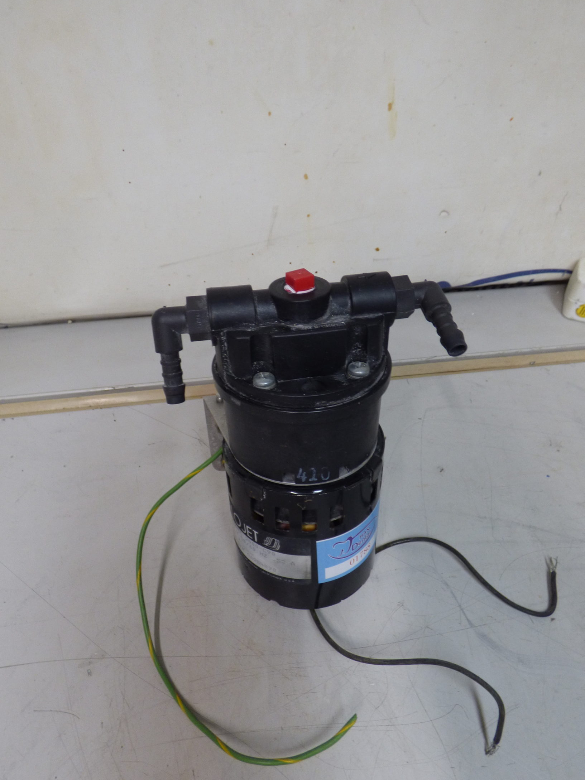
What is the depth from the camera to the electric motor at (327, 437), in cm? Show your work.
Edge pixels: (304, 269), (304, 608)
Actual span parallel to the image plane: about 17.8 cm
Span in pixels = 608 - 269 = 339 px
Focal length: about 530 px
Distance = focal length * actual span / span in pixels = 530 * 17.8 / 339 = 27.8 cm
